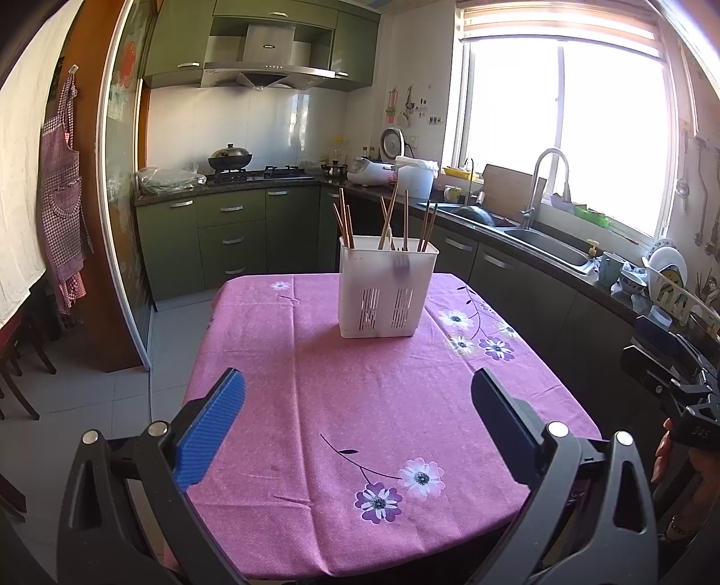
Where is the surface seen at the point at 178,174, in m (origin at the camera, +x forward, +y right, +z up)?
(1.388, -1.150, 0.778)

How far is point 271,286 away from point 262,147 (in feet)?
6.324

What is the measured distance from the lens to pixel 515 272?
82.5 cm

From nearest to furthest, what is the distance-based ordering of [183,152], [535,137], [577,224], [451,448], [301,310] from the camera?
[451,448], [301,310], [577,224], [535,137], [183,152]

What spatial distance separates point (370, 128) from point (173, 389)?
2.276m

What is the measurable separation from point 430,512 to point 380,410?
0.151 m

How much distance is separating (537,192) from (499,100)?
727mm

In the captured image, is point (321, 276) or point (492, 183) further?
point (492, 183)

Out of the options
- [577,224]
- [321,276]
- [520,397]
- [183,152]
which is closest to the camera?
[520,397]

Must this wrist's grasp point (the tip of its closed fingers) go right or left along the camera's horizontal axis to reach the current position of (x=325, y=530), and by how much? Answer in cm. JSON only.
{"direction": "left", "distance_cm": 3.0}

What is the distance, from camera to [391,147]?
1.678 metres

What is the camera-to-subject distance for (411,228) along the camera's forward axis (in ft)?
3.988

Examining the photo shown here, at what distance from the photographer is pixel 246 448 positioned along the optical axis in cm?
25.9

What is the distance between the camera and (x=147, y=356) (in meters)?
1.135

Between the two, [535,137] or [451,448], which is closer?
[451,448]

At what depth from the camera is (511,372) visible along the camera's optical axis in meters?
0.404

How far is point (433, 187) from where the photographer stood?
1.560m

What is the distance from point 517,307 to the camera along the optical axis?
33.20 inches

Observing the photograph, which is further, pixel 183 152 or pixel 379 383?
pixel 183 152

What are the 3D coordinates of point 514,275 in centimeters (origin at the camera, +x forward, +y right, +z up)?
(83.0, 53.2, 6.6)

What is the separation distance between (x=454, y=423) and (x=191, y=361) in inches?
55.93

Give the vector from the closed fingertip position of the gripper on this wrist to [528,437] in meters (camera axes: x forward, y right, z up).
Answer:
(-0.066, 0.053, -0.009)

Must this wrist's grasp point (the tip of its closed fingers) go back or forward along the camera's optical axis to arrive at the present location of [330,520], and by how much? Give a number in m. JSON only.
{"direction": "forward", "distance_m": 0.068}

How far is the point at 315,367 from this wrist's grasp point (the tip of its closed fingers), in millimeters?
277

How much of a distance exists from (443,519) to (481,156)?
73.43 inches

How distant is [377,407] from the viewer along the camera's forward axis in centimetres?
33.6

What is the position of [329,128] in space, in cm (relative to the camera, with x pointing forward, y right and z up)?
(220.1, -25.9, 152.6)
